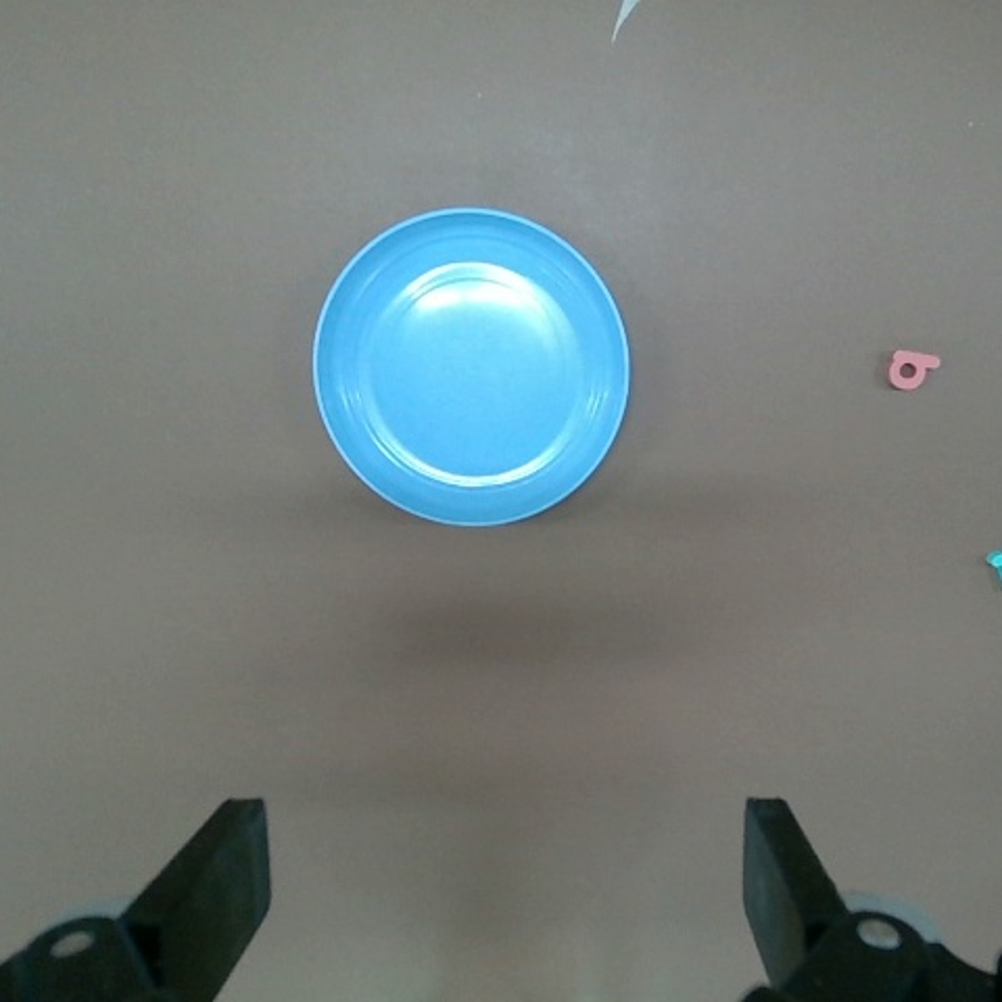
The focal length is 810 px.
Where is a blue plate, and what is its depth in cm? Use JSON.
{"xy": [472, 339], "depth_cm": 51.9}
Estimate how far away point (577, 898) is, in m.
0.618
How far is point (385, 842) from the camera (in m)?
0.601
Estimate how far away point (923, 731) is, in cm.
59.8
